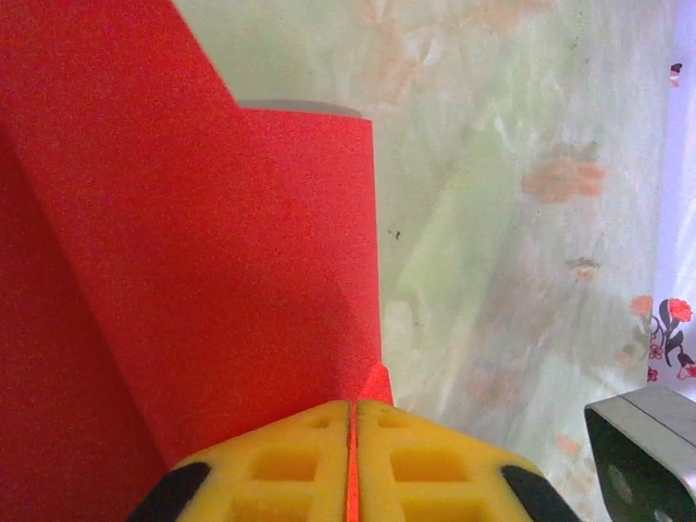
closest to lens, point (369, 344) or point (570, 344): point (369, 344)
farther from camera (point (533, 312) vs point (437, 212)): point (533, 312)
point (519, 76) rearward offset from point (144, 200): 10.5 centimetres
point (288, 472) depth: 7.2 centimetres
